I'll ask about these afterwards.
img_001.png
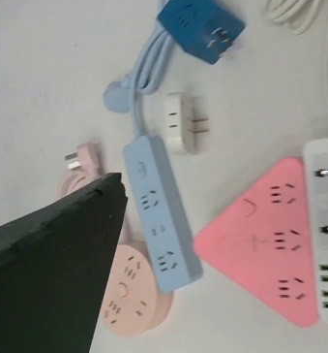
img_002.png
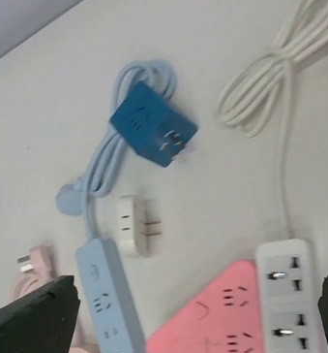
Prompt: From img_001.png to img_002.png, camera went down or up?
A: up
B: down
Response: A

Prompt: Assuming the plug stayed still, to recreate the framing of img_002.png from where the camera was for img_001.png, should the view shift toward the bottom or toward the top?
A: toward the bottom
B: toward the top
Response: B

